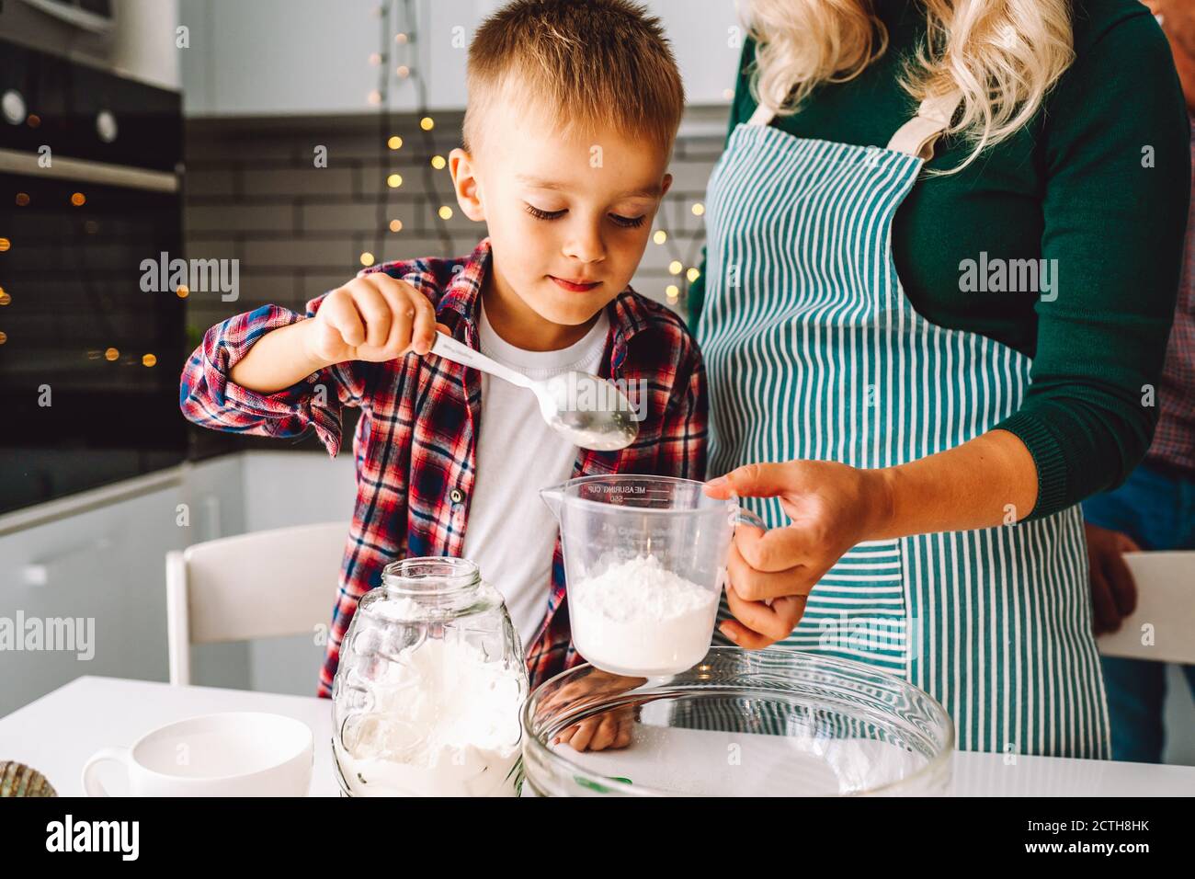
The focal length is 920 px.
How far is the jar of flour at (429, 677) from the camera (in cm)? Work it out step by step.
Opposite edges: (429, 556), (429, 797)
Physical size ≈ 14.3 cm
Apparent size = 797 − 556 = 241 px
Distance = focal length × physical size / apparent size = 920 × 14.3 / 241 = 54.6 cm
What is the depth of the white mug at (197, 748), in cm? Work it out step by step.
Opposite edges: (86, 761), (314, 761)
Physical size ≈ 13.3 cm
Apparent size = 314 − 86 = 228 px
Distance = focal length × physical size / apparent size = 920 × 13.3 / 228 = 53.7 cm
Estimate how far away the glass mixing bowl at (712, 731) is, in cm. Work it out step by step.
Opposite edges: (522, 721), (951, 721)
Physical size ≈ 29.7 cm
Apparent size = 951 − 522 = 429 px
Distance = focal length × physical size / apparent size = 920 × 29.7 / 429 = 63.7 cm
